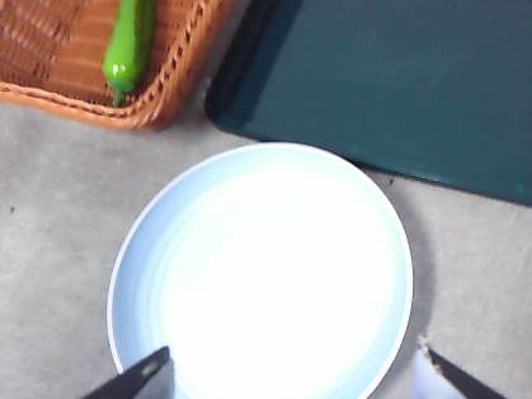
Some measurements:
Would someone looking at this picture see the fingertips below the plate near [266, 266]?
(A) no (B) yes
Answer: B
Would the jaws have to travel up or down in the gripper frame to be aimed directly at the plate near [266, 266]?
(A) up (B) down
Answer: B
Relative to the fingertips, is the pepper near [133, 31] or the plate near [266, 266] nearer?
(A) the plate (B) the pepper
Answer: A
